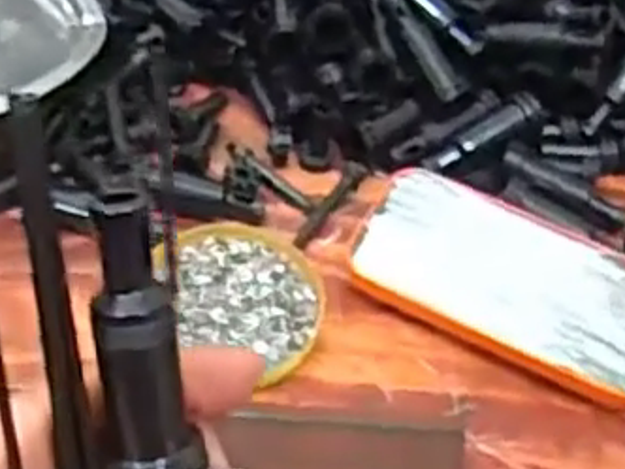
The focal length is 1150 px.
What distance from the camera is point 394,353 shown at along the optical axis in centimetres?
51.6

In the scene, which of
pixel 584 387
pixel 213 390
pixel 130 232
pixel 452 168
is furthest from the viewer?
pixel 452 168

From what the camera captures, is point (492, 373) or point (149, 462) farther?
point (492, 373)

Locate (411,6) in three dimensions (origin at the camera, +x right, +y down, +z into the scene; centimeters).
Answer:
(5.2, -12.1, 60.9)

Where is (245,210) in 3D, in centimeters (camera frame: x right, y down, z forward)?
(-3.2, -1.2, 55.0)

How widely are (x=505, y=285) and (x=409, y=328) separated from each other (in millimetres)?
48

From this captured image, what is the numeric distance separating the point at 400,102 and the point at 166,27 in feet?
0.419

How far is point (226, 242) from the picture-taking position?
0.541 m

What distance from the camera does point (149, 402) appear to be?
0.806ft

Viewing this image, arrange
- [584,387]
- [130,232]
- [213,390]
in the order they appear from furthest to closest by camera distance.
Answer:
[584,387], [213,390], [130,232]

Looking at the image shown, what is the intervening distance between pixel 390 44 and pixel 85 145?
174mm

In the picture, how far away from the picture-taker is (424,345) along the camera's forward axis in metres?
0.518

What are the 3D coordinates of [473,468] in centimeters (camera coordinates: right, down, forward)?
(6.7, 9.7, 48.1)

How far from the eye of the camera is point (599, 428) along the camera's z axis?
19.70 inches

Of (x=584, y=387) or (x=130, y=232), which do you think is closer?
(x=130, y=232)

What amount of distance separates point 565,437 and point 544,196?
123 mm

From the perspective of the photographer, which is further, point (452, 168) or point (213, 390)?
point (452, 168)

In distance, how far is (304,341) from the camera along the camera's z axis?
509mm

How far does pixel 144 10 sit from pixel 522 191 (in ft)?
0.702

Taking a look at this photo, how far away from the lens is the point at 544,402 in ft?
1.657

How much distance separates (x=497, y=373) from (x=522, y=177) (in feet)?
0.351

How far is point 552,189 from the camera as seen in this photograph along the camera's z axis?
1.861ft

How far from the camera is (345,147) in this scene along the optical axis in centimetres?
59.2
